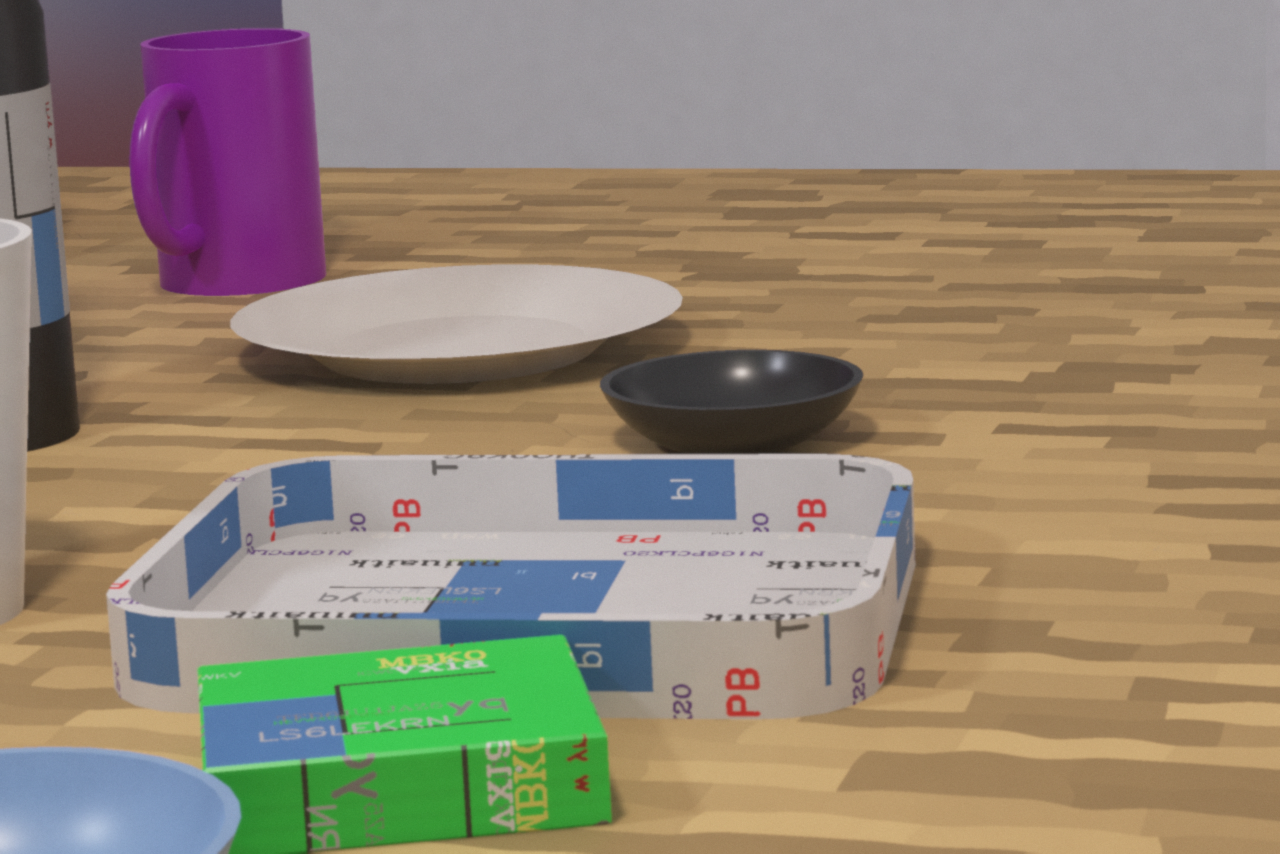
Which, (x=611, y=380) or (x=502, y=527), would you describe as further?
(x=611, y=380)

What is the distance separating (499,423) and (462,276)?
0.182m

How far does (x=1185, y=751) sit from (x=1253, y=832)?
0.169 ft

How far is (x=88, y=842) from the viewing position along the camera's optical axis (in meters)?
0.674

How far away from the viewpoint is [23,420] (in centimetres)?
86.3

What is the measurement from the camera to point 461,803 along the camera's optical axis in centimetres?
69.5

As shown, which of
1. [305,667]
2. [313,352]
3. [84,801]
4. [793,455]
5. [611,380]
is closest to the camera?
[84,801]

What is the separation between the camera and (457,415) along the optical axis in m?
1.074

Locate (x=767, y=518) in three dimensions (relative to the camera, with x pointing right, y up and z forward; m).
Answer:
(0.035, -0.025, 0.908)

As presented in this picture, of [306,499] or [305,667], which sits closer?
[305,667]

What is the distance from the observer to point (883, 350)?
114.1cm

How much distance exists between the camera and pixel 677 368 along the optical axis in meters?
1.049

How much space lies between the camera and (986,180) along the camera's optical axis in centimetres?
147.2

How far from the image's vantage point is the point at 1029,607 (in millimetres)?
840

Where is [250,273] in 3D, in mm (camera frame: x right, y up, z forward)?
(-154, 60, 1287)

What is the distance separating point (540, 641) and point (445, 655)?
0.023m

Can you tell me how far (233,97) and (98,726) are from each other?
0.530m
